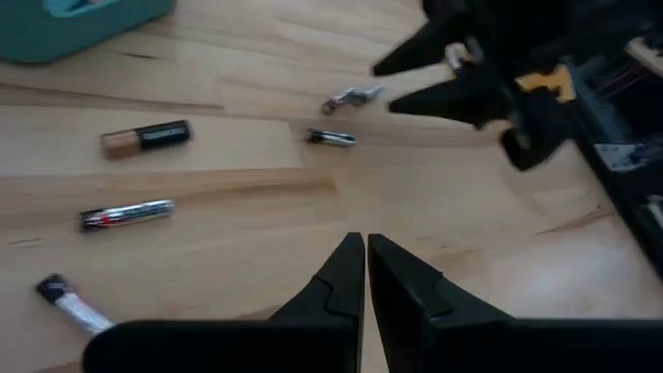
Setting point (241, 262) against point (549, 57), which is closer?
point (241, 262)

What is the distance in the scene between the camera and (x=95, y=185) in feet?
0.60

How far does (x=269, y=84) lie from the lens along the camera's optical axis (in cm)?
27.8

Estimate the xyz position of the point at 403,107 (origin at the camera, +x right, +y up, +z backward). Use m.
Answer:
(0.054, 0.063, -0.257)

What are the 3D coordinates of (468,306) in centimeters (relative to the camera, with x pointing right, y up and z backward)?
(2.5, -2.1, -6.1)

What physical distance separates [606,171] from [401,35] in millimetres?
406

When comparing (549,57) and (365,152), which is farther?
(365,152)

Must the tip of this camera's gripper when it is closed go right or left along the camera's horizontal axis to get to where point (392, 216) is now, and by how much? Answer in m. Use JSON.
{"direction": "right", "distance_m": 0.039}

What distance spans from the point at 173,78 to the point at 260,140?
7.4 centimetres

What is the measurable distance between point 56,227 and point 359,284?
17.2cm

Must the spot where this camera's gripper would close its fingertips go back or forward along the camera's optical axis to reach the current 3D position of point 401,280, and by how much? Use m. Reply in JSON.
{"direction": "back", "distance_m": 0.037}

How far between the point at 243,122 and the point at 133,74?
0.08m

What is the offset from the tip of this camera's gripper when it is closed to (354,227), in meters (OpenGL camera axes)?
(0.006, -0.010, -0.147)

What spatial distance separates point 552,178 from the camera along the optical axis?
1.500ft

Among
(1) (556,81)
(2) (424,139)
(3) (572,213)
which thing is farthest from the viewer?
(1) (556,81)

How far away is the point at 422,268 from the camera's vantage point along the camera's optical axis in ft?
0.26

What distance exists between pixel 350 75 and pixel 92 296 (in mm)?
277

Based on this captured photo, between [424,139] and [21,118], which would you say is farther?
[424,139]

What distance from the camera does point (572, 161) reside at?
51.7cm

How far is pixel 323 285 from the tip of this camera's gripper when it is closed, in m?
0.04

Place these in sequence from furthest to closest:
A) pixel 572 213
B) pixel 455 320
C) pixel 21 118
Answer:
pixel 572 213, pixel 21 118, pixel 455 320

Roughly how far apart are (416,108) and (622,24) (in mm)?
152

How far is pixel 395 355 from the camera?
0.08 metres

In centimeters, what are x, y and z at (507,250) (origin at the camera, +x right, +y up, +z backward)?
(17.5, -6.1, -33.6)

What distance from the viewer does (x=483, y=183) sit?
367 millimetres

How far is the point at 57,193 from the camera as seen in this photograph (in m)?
0.17

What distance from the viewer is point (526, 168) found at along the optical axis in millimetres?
245
